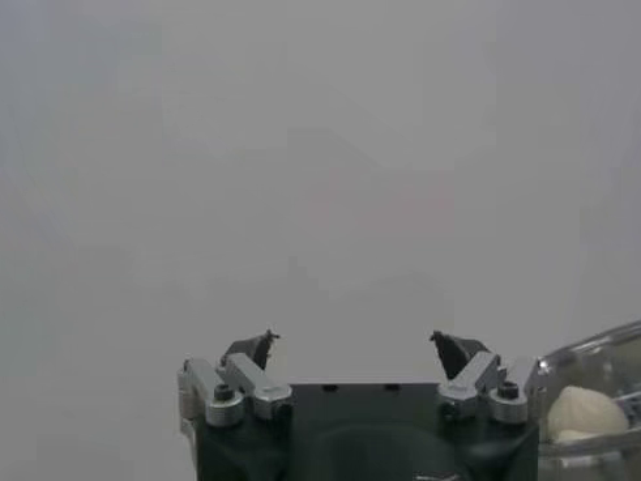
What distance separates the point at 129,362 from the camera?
691 mm

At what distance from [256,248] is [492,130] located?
0.488 m

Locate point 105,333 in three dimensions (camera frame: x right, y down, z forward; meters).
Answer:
(-0.347, 0.150, 0.696)

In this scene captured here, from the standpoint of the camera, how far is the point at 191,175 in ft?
2.405

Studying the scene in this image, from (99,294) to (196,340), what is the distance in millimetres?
174

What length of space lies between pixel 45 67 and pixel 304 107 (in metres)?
0.446

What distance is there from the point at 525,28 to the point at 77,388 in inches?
40.77

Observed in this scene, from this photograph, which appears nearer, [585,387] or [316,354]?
[585,387]

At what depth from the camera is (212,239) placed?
2.367ft

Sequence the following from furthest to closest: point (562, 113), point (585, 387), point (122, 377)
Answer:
point (562, 113) > point (122, 377) > point (585, 387)

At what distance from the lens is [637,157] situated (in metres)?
0.838

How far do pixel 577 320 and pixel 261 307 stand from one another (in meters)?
0.551

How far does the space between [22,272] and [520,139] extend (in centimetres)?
89.8

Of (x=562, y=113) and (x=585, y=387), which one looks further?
(x=562, y=113)

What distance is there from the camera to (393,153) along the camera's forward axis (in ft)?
2.509

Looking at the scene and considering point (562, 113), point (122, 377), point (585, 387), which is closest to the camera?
point (585, 387)

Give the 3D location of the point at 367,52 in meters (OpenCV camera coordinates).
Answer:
(0.087, -0.344, 0.787)

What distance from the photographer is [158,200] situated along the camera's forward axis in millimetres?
725

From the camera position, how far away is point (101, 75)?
744 millimetres

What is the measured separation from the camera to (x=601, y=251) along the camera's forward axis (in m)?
0.777

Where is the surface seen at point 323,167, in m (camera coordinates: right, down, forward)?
(0.005, -0.126, 0.751)

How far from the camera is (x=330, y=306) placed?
0.714 meters
